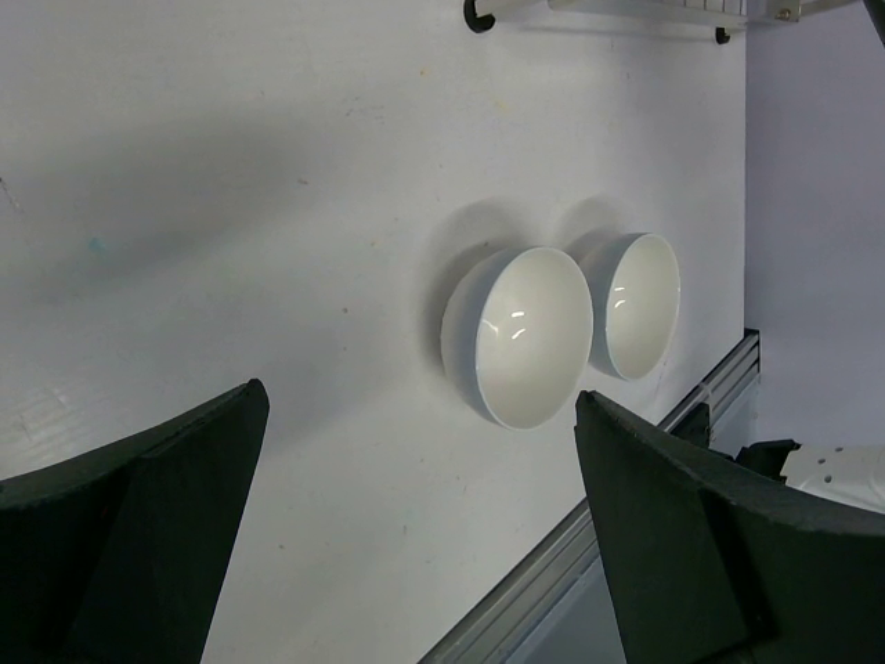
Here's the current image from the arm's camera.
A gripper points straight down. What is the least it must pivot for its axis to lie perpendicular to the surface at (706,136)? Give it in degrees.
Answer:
0
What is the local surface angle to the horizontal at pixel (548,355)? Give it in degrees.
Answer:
76
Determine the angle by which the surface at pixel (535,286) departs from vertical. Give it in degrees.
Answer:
6
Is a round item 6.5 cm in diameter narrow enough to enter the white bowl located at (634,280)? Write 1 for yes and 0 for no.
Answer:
1
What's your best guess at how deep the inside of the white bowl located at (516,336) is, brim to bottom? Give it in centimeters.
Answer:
6.1
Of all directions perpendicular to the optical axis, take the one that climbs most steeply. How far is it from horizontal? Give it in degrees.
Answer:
43
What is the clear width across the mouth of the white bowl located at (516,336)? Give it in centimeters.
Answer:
11.1
